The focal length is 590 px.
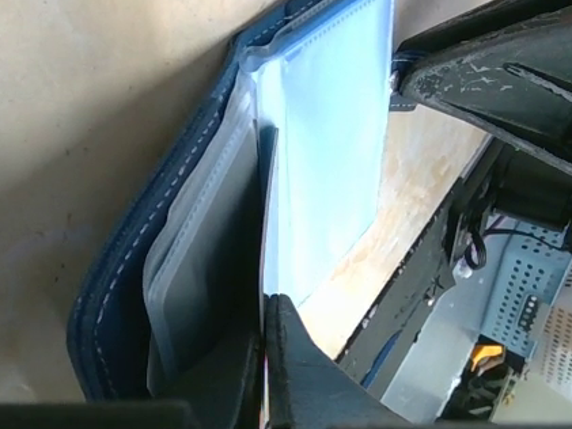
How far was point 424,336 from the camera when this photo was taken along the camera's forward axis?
0.49m

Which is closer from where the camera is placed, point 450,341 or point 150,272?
point 150,272

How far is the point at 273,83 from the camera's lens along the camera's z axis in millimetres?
139

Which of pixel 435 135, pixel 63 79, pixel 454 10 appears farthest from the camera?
pixel 435 135

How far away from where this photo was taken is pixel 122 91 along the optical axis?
11.1cm

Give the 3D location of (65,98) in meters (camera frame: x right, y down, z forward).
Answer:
(-0.038, -0.020, 0.100)

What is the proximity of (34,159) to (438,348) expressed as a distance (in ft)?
1.82

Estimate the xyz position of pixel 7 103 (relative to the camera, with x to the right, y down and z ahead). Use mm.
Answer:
(-44, -17, 90)

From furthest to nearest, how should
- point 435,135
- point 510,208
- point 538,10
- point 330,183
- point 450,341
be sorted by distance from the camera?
point 450,341 → point 510,208 → point 435,135 → point 538,10 → point 330,183

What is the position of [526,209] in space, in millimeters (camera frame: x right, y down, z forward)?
(189, -4, 467)

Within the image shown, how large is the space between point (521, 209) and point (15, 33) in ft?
1.45

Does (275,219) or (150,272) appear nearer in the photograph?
(150,272)

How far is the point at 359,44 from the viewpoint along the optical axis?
0.553ft

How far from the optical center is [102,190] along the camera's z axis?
115 mm

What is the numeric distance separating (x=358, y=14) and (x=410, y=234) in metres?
0.21

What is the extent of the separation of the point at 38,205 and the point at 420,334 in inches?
15.92

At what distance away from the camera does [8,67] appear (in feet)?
0.29

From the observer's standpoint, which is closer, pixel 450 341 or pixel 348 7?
pixel 348 7

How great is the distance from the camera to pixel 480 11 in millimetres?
215

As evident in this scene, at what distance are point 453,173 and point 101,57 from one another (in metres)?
0.33

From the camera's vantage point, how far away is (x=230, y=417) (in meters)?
0.08

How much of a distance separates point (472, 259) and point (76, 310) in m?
0.42

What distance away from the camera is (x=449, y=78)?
0.21 m
